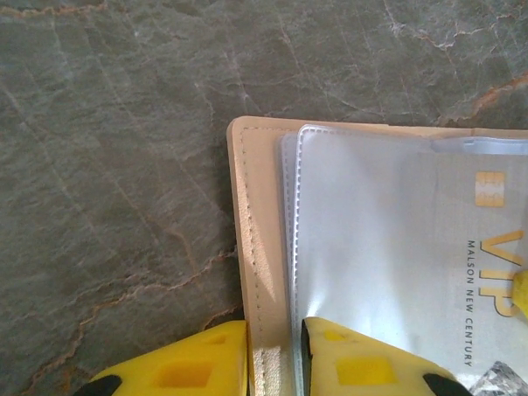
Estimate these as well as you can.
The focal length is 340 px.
fingertips to the card at 471,253 under 10 cm?
=> yes
